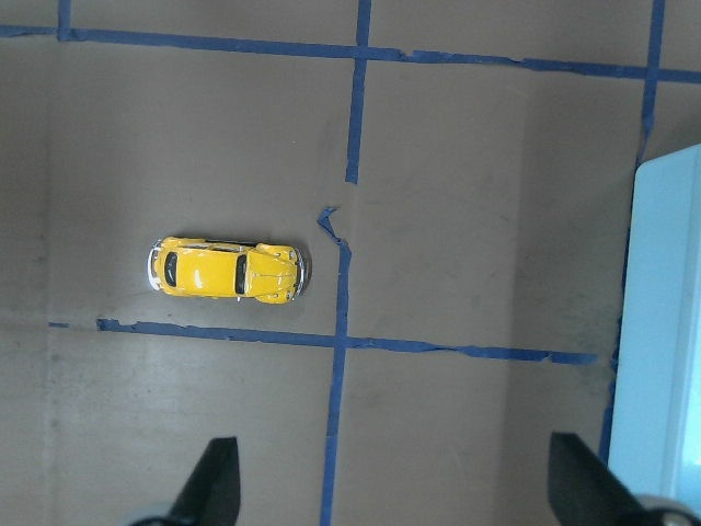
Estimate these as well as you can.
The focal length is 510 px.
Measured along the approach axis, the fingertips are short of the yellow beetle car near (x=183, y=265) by 23 cm.
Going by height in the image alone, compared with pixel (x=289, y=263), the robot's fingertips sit lower.
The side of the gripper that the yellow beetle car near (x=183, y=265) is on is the left.
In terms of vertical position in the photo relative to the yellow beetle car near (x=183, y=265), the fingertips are further down.
